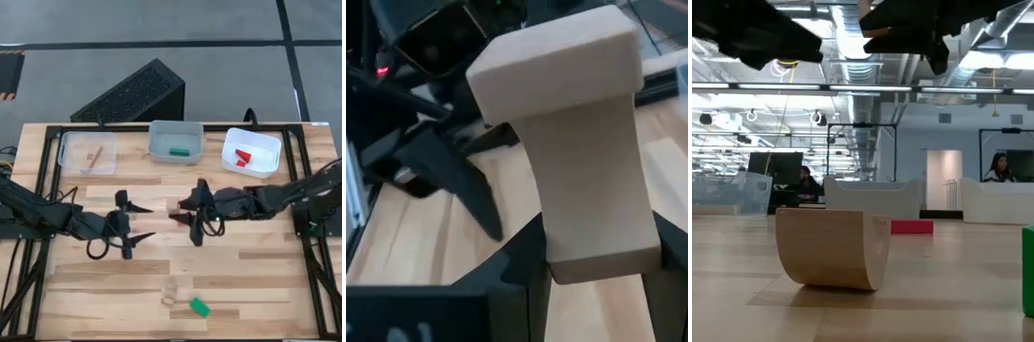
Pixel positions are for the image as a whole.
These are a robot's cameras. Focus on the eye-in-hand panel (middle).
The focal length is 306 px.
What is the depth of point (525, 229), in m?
0.088
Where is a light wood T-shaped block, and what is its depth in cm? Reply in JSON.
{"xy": [574, 143], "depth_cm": 8.5}
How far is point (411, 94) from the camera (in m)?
0.480
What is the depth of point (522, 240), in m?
0.080
